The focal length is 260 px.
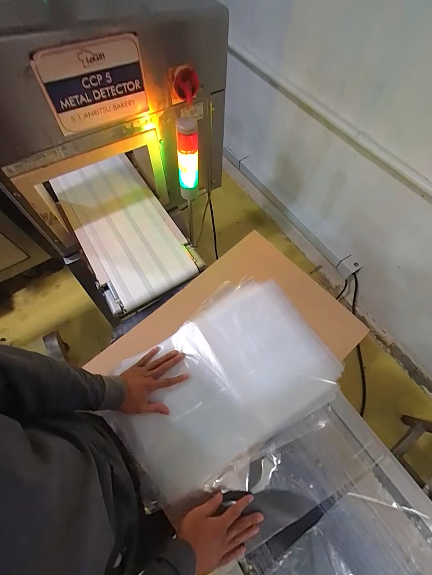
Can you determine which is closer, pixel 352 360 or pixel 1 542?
pixel 1 542

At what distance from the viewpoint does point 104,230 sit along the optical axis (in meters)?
0.80

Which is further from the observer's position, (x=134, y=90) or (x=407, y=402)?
(x=407, y=402)

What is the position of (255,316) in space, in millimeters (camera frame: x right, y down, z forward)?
(101, 74, 668)

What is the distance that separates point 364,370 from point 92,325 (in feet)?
4.66

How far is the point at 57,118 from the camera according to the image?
563 millimetres

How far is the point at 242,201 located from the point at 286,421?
140.2 cm

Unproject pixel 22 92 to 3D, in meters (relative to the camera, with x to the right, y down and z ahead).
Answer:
(-0.393, -0.397, 0.537)

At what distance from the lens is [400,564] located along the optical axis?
487 mm

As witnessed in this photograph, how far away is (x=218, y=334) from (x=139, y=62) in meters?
0.63

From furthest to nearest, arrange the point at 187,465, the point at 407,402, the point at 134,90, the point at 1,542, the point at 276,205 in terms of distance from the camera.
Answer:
the point at 276,205 > the point at 407,402 > the point at 134,90 > the point at 187,465 > the point at 1,542

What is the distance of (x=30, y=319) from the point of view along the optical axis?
4.619 ft

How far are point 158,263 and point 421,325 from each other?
4.042 feet

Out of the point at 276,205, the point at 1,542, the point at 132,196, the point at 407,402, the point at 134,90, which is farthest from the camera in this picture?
the point at 276,205

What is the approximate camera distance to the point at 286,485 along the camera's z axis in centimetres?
53.6

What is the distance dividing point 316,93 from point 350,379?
1286mm

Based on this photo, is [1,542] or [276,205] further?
[276,205]

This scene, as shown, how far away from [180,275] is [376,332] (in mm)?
1168

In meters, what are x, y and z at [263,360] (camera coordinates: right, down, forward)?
(0.113, 0.171, 0.623)

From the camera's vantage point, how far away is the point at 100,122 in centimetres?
62.8

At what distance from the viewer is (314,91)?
110.9 cm

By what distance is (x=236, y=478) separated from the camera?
21.37 inches

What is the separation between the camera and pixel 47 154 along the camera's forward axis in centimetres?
60.3
